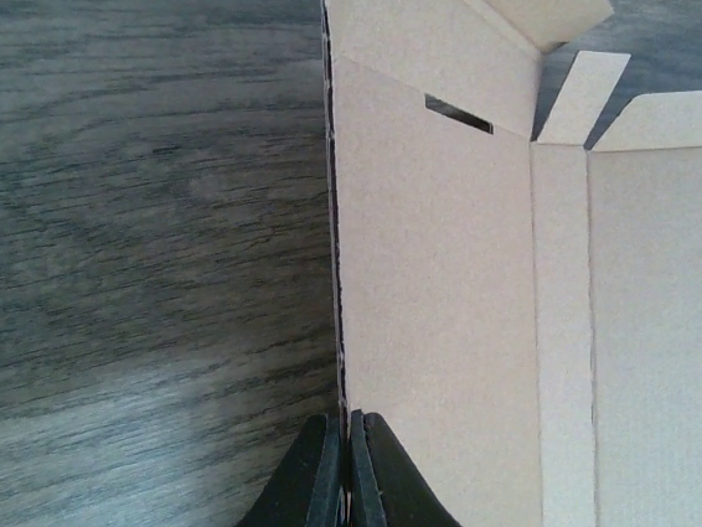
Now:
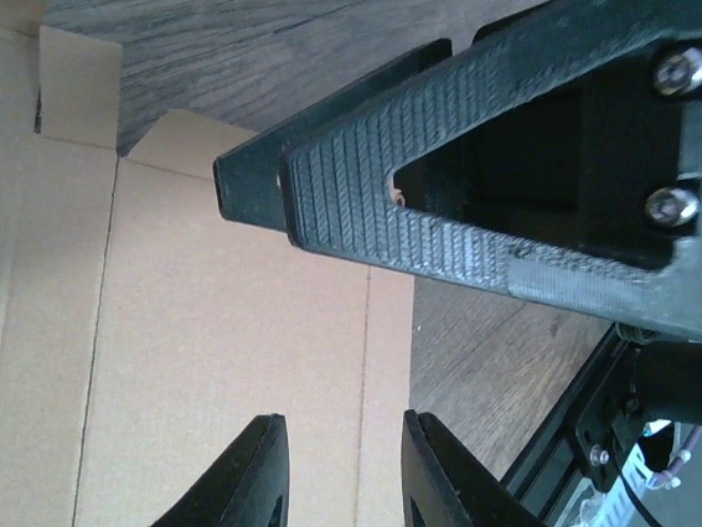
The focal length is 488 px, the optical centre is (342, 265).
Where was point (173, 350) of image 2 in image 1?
[553, 367]
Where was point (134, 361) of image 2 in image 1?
[528, 364]
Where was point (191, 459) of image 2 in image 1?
[535, 474]
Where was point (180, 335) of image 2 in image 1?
[561, 356]
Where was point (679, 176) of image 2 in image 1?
out of view
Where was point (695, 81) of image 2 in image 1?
out of view
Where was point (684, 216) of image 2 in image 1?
out of view
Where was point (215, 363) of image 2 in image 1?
[573, 393]
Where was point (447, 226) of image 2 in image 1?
out of view
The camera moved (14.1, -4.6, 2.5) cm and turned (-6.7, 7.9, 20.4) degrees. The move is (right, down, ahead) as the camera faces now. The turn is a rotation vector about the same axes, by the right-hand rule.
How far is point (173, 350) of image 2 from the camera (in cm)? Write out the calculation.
In image 1: (553, 367)
Lens distortion: small
With the camera's turn undone = (553, 367) rotated by (6.7, -7.9, -20.4) degrees = (488, 243)
Disparity in x = 488 - 173 = 315 px
Pixels from centre = 488 - 342 = 146 px
Depth = (focal length · move right - pixels from centre · move ahead) / disparity = (488 · 14.1 - 146 · 2.5) / 315 = (6880.8 - 365) / 315 = 6515.8 / 315 = 20.7 cm
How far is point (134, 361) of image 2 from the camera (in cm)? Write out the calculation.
In image 1: (528, 364)
Lens distortion: small
With the camera's turn undone = (528, 364) rotated by (6.7, -7.9, -20.4) degrees = (466, 248)
Disparity in x = 466 - 134 = 332 px
Pixels from centre = 466 - 342 = 124 px
Depth = (focal length · move right - pixels from centre · move ahead) / disparity = (488 · 14.1 - 124 · 2.5) / 332 = (6880.8 - 310) / 332 = 6570.8 / 332 = 19.8 cm
